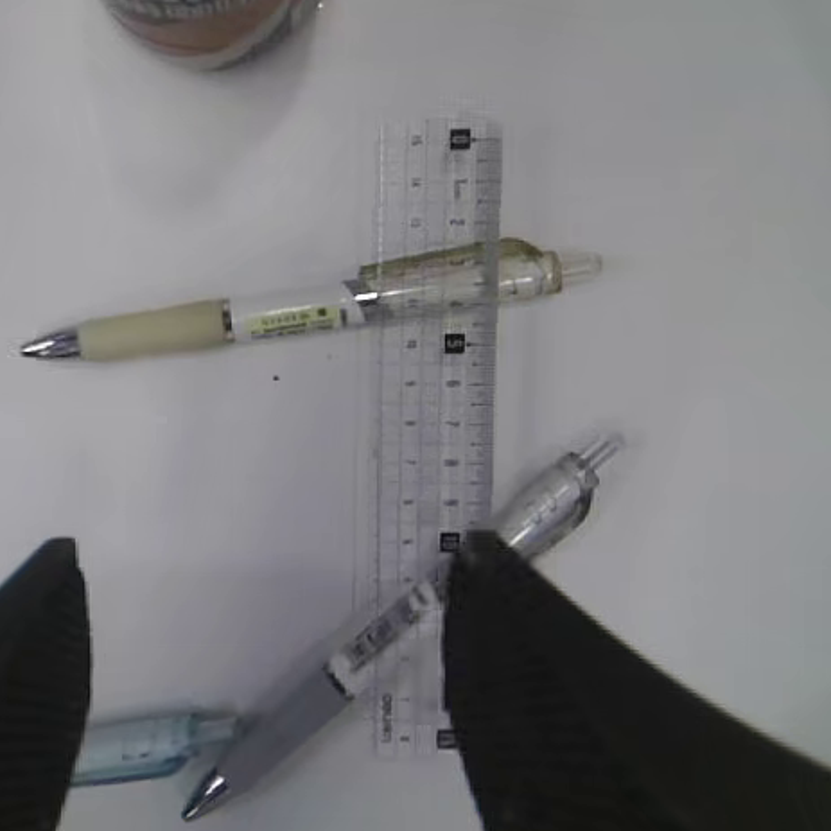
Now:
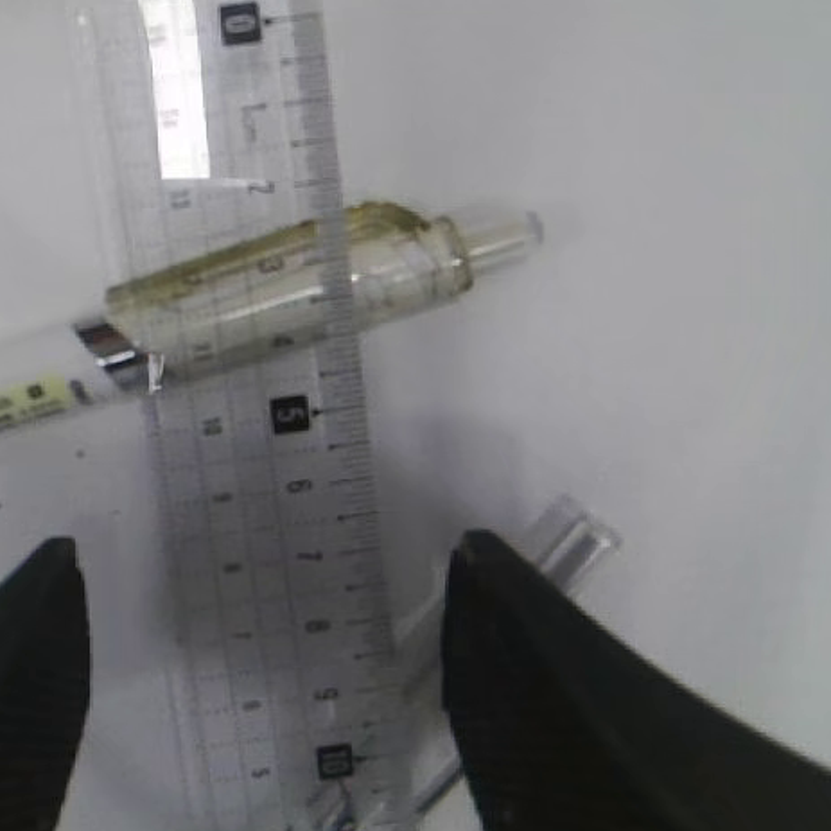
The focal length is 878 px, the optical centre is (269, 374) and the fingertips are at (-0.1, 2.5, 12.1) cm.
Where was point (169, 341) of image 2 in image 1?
[395, 297]
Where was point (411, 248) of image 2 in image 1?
[532, 265]
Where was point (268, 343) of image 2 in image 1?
[448, 304]
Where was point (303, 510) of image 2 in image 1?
[453, 397]
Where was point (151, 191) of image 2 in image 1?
[400, 217]
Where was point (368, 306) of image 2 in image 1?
[504, 292]
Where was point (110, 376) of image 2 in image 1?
[361, 309]
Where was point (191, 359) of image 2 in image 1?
[405, 307]
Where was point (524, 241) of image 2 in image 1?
[591, 270]
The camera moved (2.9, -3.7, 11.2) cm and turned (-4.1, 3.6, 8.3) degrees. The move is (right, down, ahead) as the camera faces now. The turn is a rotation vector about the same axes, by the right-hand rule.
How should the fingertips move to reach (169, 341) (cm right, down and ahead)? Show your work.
Same point in image 1: (395, 297)
Lens distortion: small
With the camera's turn undone = (395, 297) rotated by (4.1, -3.6, -8.3) degrees = (323, 221)
Shift in x = 323 - 169 = 154 px
Pixels from centre = 323 - 269 = 54 px
Depth = (focal length × move right - pixels from centre × move ahead) / shift = (878 × 2.9 - 54 × 11.2) / 154 = (2546.2 - 604.8) / 154 = 1941.4 / 154 = 12.6 cm
Right of the camera = (x - centre x) × depth / focal length = (169 - 269) × 12.6 / 878 = -1.4 cm
Down from the camera = (y - centre y) × depth / focal length = (341 - 374) × 12.6 / 878 = -0.5 cm
Offset = (right, down, depth) - fingertips = (-1.4, -0.5, 12.6) - (-0.1, 2.5, 12.1) = (-1.3, -3.0, 0.5) cm
If I closed now, would that point be between the fingertips? no
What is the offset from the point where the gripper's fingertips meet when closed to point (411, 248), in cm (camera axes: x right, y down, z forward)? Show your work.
Same point in image 1: (532, 265)
Lens distortion: small
With the camera's turn undone = (532, 265) rotated by (4.1, -3.6, -8.3) degrees = (453, 170)
Shift in y = 170 - 248 = -78 px
Pixels from centre = 170 - 374 = -204 px
Depth = (focal length × move down - pixels from centre × move ahead) / shift = (878 × (-3.7) - (-204) × 11.2) / (-78) = (-3248.6 - (-2284.8)) / (-78) = -963.8 / (-78) = 12.4 cm
Right of the camera = (x - centre x) × depth / focal length = (411 - 269) × 12.4 / 878 = 2.0 cm
Down from the camera = (y - centre y) × depth / focal length = (248 - 374) × 12.4 / 878 = -1.8 cm
Offset = (right, down, depth) - fingertips = (2.0, -1.8, 12.4) - (-0.1, 2.5, 12.1) = (2.1, -4.3, 0.3) cm
If I closed now, would that point be between the fingertips? no
